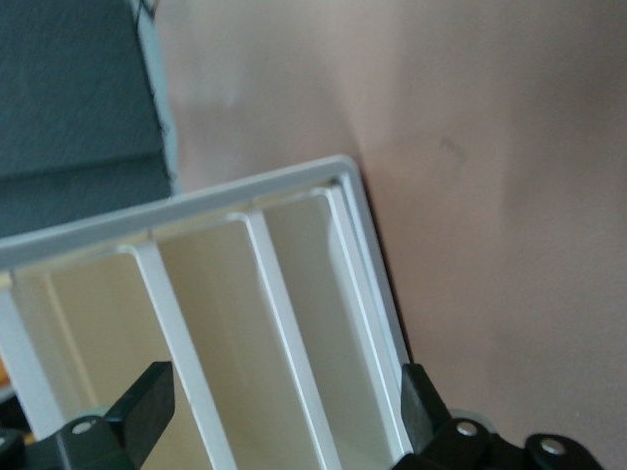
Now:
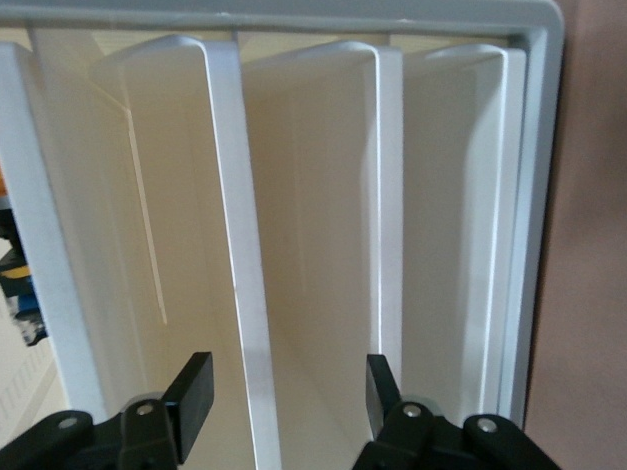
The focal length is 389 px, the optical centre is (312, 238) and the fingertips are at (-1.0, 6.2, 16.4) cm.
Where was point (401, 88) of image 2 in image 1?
[267, 230]
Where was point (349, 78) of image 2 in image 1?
[233, 232]
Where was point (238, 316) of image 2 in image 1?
[195, 423]
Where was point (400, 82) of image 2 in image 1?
[265, 227]
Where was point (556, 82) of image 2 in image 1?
[364, 198]
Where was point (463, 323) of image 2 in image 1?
[365, 368]
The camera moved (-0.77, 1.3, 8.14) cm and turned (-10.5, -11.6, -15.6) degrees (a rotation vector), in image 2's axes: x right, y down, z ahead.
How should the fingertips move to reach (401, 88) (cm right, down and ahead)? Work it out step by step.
Same point in image 1: (267, 230)
Lens distortion: small
Without the rotation = (267, 230) rotated by (10.5, 11.6, 15.6) degrees = (359, 157)
Parallax in y = 157 − 88 = 69 px
Pixels from centre = 157 − 238 = -81 px
Depth = (focal length × move down − pixels from centre × move ahead) / parallax = (389 × 1.3 − (-81) × 8.14) / 69 = (505.7 − (-659.34)) / 69 = 1165.04 / 69 = 16.9 cm
Right of the camera = (x − centre x) × depth / focal length = (401 − 312) × 16.9 / 389 = 3.9 cm
Down from the camera = (y − centre y) × depth / focal length = (88 − 238) × 16.9 / 389 = -6.5 cm
Offset = (right, down, depth) − fingertips = (3.9, -6.5, 16.9) − (-1.0, 6.2, 16.4) = (4.9, -12.7, 0.5) cm
Is that point where the fingertips would close? no
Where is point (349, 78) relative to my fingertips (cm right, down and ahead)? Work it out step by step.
Same point in image 1: (233, 232)
Lens distortion: small
Without the rotation = (233, 232) rotated by (10.5, 11.6, 15.6) degrees = (325, 151)
Parallax in y = 151 − 78 = 73 px
Pixels from centre = 151 − 238 = -87 px
Depth = (focal length × move down − pixels from centre × move ahead) / parallax = (389 × 1.3 − (-87) × 8.14) / 73 = (505.7 − (-708.18)) / 73 = 1213.88 / 73 = 16.6 cm
Right of the camera = (x − centre x) × depth / focal length = (349 − 312) × 16.6 / 389 = 1.6 cm
Down from the camera = (y − centre y) × depth / focal length = (78 − 238) × 16.6 / 389 = -6.8 cm
Offset = (right, down, depth) − fingertips = (1.6, -6.8, 16.6) − (-1.0, 6.2, 16.4) = (2.6, -13.0, 0.2) cm
Is that point where the fingertips would close? no
